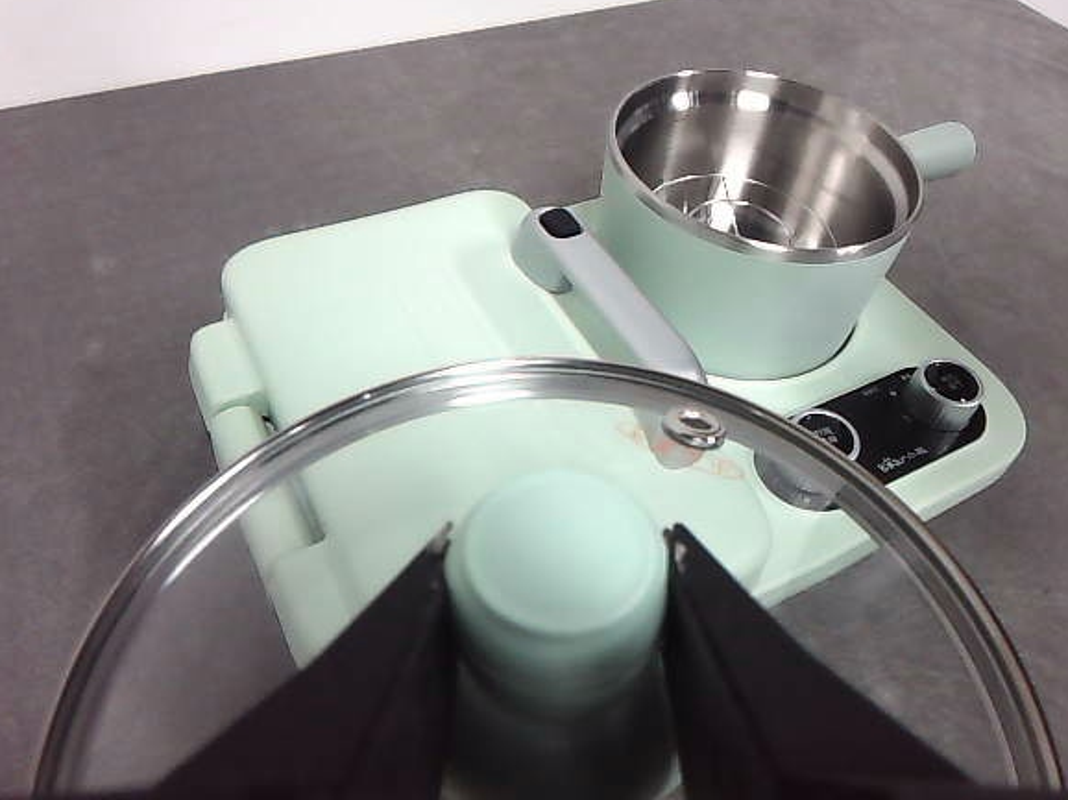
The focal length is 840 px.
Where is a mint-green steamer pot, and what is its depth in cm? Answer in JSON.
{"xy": [760, 204], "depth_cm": 48.2}
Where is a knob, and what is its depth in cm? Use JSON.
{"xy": [941, 394], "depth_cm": 41.2}
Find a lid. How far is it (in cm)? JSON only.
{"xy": [505, 453], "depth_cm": 18.6}
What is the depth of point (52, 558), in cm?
38.1
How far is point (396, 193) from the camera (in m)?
0.588
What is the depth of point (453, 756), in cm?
11.0
